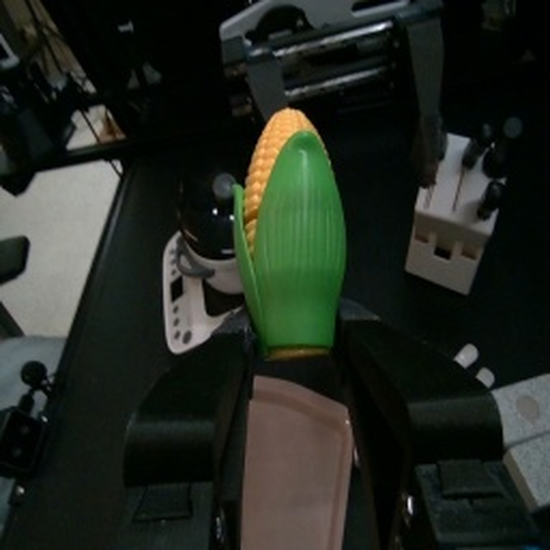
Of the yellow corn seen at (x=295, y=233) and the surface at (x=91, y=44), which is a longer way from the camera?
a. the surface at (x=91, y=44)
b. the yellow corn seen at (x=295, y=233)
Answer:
a. the surface at (x=91, y=44)
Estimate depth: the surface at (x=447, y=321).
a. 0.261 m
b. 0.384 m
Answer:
b. 0.384 m
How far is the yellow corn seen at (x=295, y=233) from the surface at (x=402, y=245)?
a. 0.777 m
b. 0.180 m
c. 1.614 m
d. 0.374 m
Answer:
d. 0.374 m
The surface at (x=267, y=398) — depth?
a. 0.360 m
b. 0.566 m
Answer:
a. 0.360 m
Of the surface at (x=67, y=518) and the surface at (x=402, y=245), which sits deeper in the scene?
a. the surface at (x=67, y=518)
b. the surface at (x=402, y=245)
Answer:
b. the surface at (x=402, y=245)
